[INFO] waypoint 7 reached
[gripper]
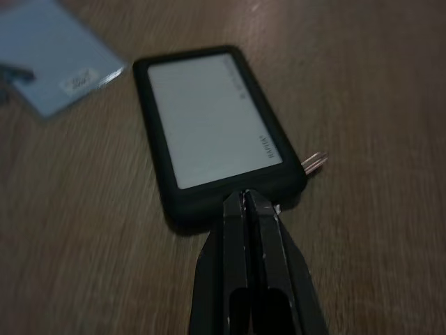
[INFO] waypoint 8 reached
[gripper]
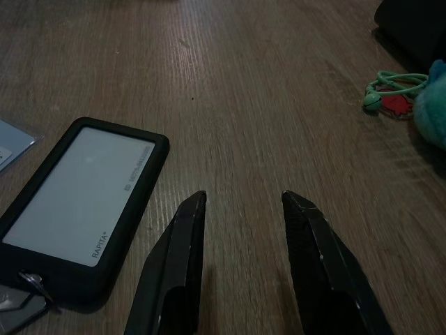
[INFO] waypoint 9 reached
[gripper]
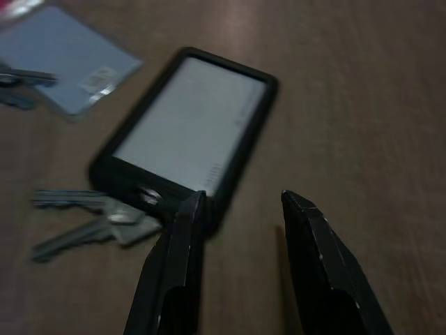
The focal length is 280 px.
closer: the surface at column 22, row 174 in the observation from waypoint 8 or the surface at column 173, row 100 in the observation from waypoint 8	the surface at column 22, row 174 in the observation from waypoint 8
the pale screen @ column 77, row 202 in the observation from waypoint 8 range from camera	6.3 inches
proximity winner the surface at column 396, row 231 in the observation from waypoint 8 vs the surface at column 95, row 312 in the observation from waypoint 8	the surface at column 95, row 312 in the observation from waypoint 8
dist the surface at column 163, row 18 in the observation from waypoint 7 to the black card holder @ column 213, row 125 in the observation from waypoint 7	3.9 inches
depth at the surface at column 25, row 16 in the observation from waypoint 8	10.6 inches
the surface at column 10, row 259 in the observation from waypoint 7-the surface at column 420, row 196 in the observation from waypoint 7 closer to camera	the surface at column 10, row 259 in the observation from waypoint 7
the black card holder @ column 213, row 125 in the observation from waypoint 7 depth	6.0 inches
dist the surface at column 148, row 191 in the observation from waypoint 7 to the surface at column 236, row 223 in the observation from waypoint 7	2.7 inches
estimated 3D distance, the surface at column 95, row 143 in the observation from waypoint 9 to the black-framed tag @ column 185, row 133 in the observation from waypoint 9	1.9 inches
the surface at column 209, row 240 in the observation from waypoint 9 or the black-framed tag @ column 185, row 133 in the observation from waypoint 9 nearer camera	the surface at column 209, row 240 in the observation from waypoint 9
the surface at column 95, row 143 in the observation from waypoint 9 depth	6.0 inches
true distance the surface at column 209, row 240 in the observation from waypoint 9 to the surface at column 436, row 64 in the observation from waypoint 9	7.8 inches
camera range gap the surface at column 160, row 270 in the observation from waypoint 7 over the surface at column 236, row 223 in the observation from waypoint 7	1.6 inches
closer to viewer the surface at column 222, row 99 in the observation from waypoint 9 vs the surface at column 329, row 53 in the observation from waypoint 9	the surface at column 222, row 99 in the observation from waypoint 9
